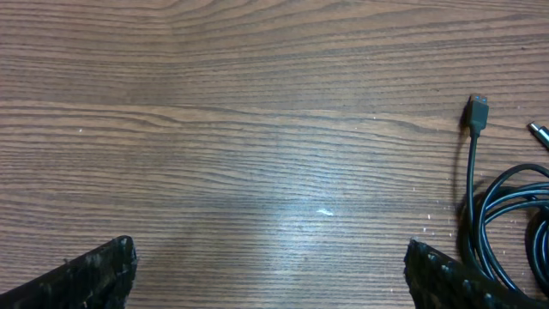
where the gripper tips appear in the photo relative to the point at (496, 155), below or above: below
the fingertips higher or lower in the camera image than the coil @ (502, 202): lower
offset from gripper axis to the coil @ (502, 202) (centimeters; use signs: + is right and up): [16.9, -4.9]
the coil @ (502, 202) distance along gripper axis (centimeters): 9.8
